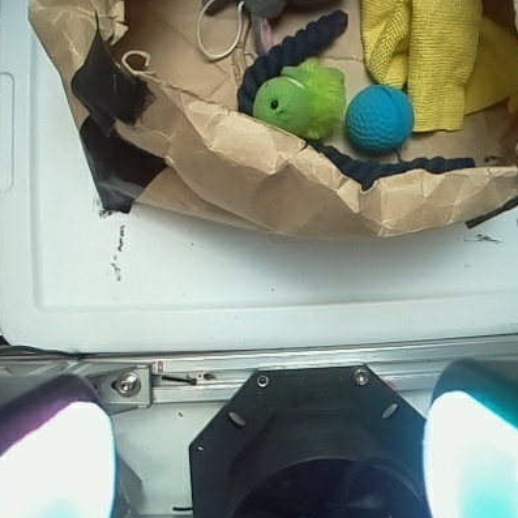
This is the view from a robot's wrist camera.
Along the viewing direction, how far away is the ball in metres? Round it.
0.25 metres or so.

The ball width in metres? Round it.
Around 0.04 metres across.

Find the depth of the green plush. (in metres) Round it.
About 0.25 metres.

